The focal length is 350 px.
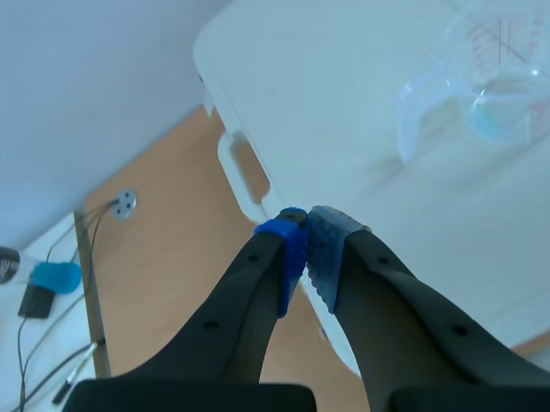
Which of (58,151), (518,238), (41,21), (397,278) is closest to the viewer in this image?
(397,278)

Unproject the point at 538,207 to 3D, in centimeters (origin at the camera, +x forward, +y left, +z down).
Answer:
(26.2, -20.1, 0.1)

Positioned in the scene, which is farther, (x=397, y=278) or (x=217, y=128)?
(x=217, y=128)

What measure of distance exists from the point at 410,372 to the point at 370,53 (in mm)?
379

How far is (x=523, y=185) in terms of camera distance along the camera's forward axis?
10.71 inches

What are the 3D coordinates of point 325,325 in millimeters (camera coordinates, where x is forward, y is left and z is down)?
(296, -43, 102)

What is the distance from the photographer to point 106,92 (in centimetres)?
68.5

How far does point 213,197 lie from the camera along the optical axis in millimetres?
693

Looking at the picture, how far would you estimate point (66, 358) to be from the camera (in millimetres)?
689

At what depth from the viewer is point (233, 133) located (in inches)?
16.76

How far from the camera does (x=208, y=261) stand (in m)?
0.646

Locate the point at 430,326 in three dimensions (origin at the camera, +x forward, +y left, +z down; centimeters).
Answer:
(6.6, -3.0, 2.3)

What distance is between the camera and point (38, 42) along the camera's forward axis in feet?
1.883

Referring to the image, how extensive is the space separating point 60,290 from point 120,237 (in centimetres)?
16.7

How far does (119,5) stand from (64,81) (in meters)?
0.173

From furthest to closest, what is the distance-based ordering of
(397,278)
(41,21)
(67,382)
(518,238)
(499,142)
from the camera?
(67,382) → (41,21) → (499,142) → (518,238) → (397,278)

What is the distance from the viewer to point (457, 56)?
1.106ft

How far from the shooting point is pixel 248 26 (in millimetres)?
485

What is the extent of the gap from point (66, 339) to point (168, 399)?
0.822m

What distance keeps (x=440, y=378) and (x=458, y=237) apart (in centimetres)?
24.7

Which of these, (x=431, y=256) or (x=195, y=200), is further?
(x=195, y=200)

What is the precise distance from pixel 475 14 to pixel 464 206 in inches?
8.05

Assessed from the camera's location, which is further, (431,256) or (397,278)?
(431,256)
